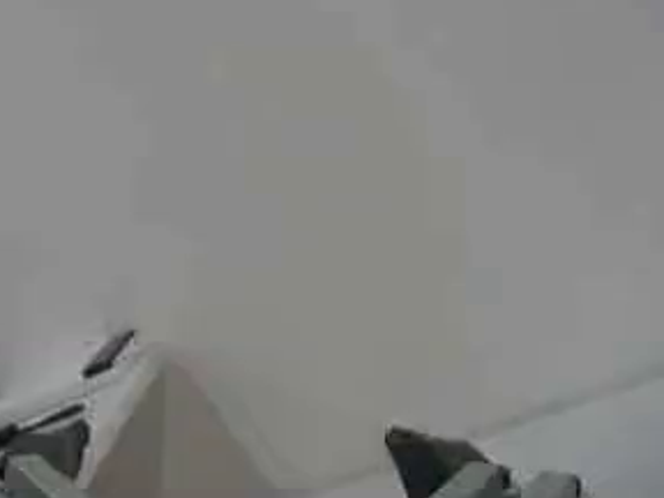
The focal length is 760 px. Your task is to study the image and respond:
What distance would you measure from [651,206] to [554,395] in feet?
0.606

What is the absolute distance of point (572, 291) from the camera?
70.1 centimetres

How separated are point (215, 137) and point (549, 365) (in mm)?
367

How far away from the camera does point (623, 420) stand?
0.671 meters

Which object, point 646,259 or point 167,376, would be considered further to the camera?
point 167,376

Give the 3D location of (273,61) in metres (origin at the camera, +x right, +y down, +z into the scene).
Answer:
(-0.055, -0.168, 0.683)

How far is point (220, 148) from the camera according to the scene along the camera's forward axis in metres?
0.707

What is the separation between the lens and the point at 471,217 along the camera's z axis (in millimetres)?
696

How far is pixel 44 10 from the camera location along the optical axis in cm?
69.9

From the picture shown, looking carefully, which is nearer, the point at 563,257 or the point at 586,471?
the point at 586,471

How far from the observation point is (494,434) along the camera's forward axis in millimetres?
732

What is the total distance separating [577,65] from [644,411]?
0.948 ft

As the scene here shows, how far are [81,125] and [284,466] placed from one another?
1.306ft

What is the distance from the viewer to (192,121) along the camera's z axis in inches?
27.74

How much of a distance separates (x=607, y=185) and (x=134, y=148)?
1.378 ft

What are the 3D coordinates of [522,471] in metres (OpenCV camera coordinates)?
(0.155, 0.186, 0.666)

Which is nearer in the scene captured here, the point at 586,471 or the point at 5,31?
the point at 586,471

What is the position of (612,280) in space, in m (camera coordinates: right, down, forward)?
(0.235, 0.027, 0.695)

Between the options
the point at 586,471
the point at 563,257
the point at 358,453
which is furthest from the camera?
the point at 358,453

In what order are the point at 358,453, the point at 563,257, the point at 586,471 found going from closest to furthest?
the point at 586,471, the point at 563,257, the point at 358,453

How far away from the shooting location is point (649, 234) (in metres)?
0.682

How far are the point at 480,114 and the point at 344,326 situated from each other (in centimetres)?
22.7

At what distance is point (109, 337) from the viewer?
2.510 feet
